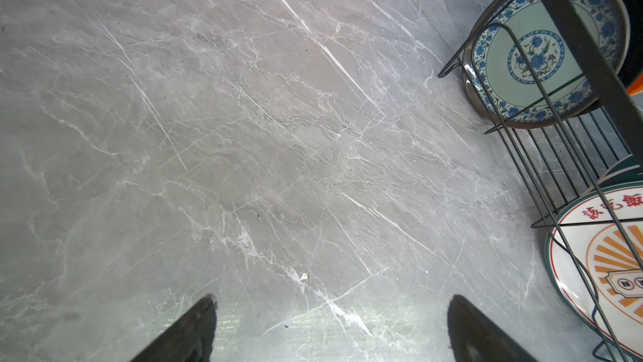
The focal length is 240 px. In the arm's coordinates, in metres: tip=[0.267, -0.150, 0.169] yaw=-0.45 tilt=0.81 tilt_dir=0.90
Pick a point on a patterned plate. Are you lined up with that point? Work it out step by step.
Patterned plate: at (604, 242)
Where the gripper would land if lowered vertically: (295, 280)
Offset right in the image ≈ 0.325 m
Offset up in the image ≈ 0.031 m
Image right, in the arm's axes = (cos(yaw), sin(yaw)) = (cos(-0.45), sin(-0.45)) = (0.900, -0.435)
Image up, in the arm's axes = (-sin(yaw), cos(yaw)) = (0.435, 0.900)
Move = offset right × image right + offset up × image up = 0.325 × (0.900, -0.435) + 0.031 × (0.435, 0.900) = (0.306, -0.113) m
Goal = tip + move = (0.267, -0.150) + (0.306, -0.113) = (0.573, -0.263) m
Length of the move = √(0.306² + (-0.113)²) = 0.326 m
Lined up (within 0.02 m)? 0.326 ≥ 0.02, so no
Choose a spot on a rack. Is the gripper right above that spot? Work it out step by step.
Rack: at (561, 155)
Where the gripper would land if lowered vertically: (295, 280)
Offset right in the image ≈ 0.390 m
Offset up in the image ≈ 0.152 m
Image right, in the arm's axes = (cos(yaw), sin(yaw)) = (cos(-0.45), sin(-0.45)) = (0.900, -0.435)
Image up, in the arm's axes = (-sin(yaw), cos(yaw)) = (0.435, 0.900)
Move = offset right × image right + offset up × image up = 0.390 × (0.900, -0.435) + 0.152 × (0.435, 0.900) = (0.417, -0.033) m
Goal = tip + move = (0.267, -0.150) + (0.417, -0.033) = (0.684, -0.183) m
Length of the move = √(0.417² + (-0.033)²) = 0.418 m
Lined up (within 0.02 m)? 0.418 ≥ 0.02, so no
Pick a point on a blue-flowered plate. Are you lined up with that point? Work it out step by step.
Blue-flowered plate: at (497, 59)
Where the gripper would land if lowered vertically: (295, 280)
Offset right in the image ≈ 0.242 m
Offset up in the image ≈ 0.241 m
Image right, in the arm's axes = (cos(yaw), sin(yaw)) = (cos(-0.45), sin(-0.45)) = (0.900, -0.435)
Image up, in the arm's axes = (-sin(yaw), cos(yaw)) = (0.435, 0.900)
Move = offset right × image right + offset up × image up = 0.242 × (0.900, -0.435) + 0.241 × (0.435, 0.900) = (0.323, 0.112) m
Goal = tip + move = (0.267, -0.150) + (0.323, 0.112) = (0.590, -0.038) m
Length of the move = √(0.323² + 0.112²) = 0.342 m
Lined up (within 0.02 m)? 0.342 ≥ 0.02, so no
